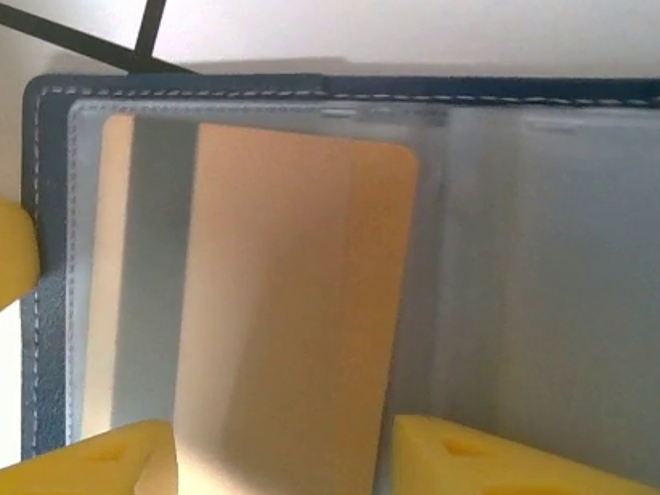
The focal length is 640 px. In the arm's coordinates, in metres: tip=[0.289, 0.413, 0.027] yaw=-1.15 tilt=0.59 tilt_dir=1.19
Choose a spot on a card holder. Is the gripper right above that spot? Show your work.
Card holder: at (591, 291)
Spot straight below the gripper: (296, 439)
Offset right in the picture ≈ 0.041 m
Offset up in the picture ≈ 0.023 m
Picture right, in the arm's axes = (cos(yaw), sin(yaw)) = (cos(-1.15), sin(-1.15)) = (0.408, -0.913)
Picture up, in the arm's axes = (-sin(yaw), cos(yaw)) = (0.913, 0.408)
Move = offset right · picture right + offset up · picture up = 0.041 · (0.408, -0.913) + 0.023 · (0.913, 0.408) = (0.038, -0.028) m
New position = tip + move = (0.289, 0.413) + (0.038, -0.028) = (0.327, 0.385) m
Length of the move = √(0.038² + (-0.028)²) = 0.047 m
Lined up (within 0.02 m)? 0.047 ≥ 0.02, so no
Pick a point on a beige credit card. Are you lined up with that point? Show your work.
Beige credit card: at (294, 325)
Spot straight below the gripper: (296, 439)
Offset right in the picture ≈ 0.000 m
Offset up in the picture ≈ 0.017 m
Picture right, in the arm's axes = (cos(yaw), sin(yaw)) = (cos(-1.15), sin(-1.15)) = (0.408, -0.913)
Picture up, in the arm's axes = (-sin(yaw), cos(yaw)) = (0.913, 0.408)
Move = offset right · picture right + offset up · picture up = 0.000 · (0.408, -0.913) + 0.017 · (0.913, 0.408) = (0.016, 0.007) m
New position = tip + move = (0.289, 0.413) + (0.016, 0.007) = (0.305, 0.420) m
Length of the move = √(0.016² + 0.007²) = 0.017 m
Lined up (within 0.02 m)? 0.017 < 0.02, so yes
